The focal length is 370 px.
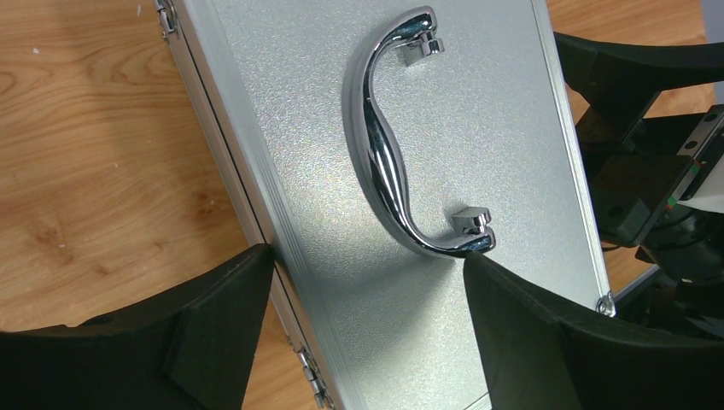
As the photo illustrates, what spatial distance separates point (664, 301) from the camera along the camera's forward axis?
44.3 centimetres

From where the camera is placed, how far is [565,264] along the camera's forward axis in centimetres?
18.3

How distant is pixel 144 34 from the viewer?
0.243m

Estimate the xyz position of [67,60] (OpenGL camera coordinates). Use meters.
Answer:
(-0.187, 0.093, -0.226)

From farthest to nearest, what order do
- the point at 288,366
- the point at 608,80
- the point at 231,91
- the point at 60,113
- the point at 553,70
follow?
the point at 288,366 → the point at 608,80 → the point at 60,113 → the point at 553,70 → the point at 231,91

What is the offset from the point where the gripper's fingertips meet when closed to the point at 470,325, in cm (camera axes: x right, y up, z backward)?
(4.5, -3.3, -1.2)

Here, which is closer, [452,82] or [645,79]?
[452,82]

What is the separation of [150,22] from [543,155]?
0.849 feet

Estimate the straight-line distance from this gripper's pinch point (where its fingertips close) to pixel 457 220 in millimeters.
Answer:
40

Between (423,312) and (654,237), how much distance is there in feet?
0.666

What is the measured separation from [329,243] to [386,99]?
0.191ft

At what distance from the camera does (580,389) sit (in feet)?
0.216

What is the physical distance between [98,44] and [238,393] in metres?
0.241

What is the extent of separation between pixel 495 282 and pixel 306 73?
9.1cm

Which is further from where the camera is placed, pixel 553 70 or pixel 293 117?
pixel 553 70

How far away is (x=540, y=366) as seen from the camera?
81mm

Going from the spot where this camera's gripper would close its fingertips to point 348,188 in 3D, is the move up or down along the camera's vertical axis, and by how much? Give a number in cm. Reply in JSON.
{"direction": "up", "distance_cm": 2.6}

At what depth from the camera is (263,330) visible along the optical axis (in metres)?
0.282

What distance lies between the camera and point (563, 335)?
0.072 meters

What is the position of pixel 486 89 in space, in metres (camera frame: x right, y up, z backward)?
(0.051, 0.052, -0.159)

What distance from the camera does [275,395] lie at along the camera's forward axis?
28.7 cm

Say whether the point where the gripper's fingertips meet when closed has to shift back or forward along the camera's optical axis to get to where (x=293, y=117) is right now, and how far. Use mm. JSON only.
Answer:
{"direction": "back", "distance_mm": 25}

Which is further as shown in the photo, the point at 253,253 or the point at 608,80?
the point at 608,80

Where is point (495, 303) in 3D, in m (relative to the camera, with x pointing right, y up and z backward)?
(0.038, -0.028, -0.110)

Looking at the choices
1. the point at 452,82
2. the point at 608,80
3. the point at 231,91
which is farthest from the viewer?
the point at 608,80

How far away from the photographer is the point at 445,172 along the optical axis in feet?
0.498

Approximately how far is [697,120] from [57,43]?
39.7 centimetres
